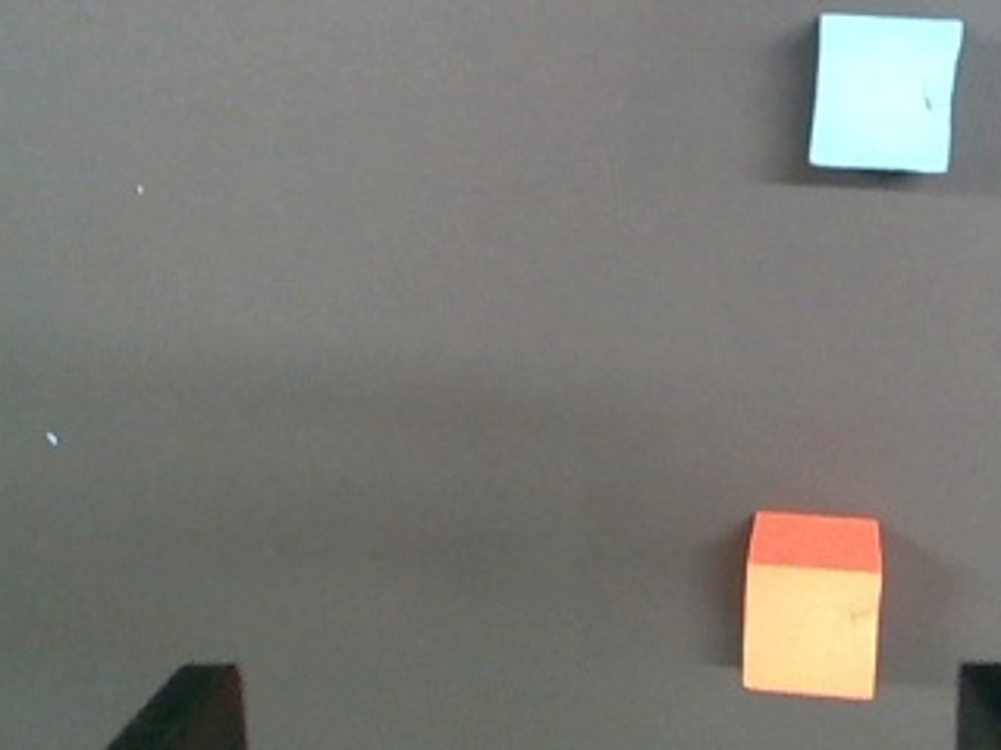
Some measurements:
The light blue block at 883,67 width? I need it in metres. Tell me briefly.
0.055m wide.
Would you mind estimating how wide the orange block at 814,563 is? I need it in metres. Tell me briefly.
Approximately 0.061m.
